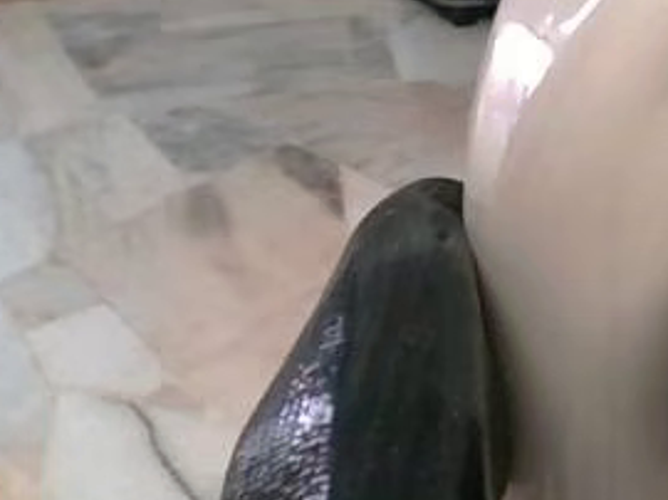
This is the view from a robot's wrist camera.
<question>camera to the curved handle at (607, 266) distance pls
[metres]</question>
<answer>0.07 m</answer>
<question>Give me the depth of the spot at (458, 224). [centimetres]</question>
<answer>8 cm</answer>
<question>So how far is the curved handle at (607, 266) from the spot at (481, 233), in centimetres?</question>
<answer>1 cm</answer>
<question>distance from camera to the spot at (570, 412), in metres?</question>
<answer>0.08 m</answer>
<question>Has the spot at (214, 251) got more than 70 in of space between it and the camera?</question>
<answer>No</answer>
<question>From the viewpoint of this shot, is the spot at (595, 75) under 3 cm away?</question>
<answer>No</answer>
